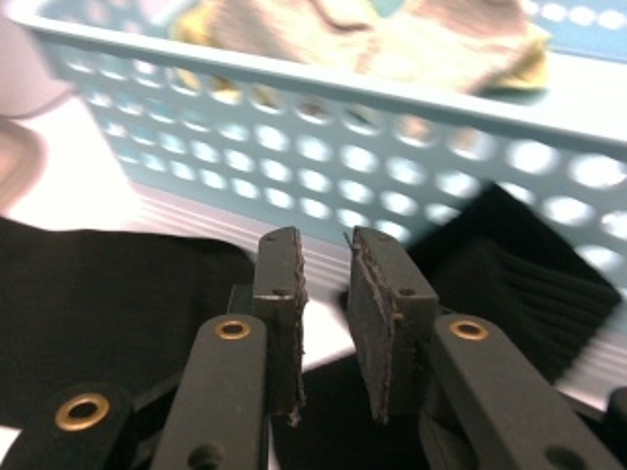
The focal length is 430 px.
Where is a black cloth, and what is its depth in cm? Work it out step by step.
Location: (24, 310)
Edges: (13, 426), (59, 231)
Apparent span = √((59 - 13)² + (426 - 231)²) = 200 px
Real span ≈ 7.8 cm
Depth = focal length · real span / apparent span = 430 · 7.8 / 200 = 16.8 cm
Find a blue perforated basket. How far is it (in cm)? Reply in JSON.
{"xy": [314, 151], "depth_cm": 13.9}
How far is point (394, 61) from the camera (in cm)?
21.0
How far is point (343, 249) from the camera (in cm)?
17.5
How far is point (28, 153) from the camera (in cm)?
22.1
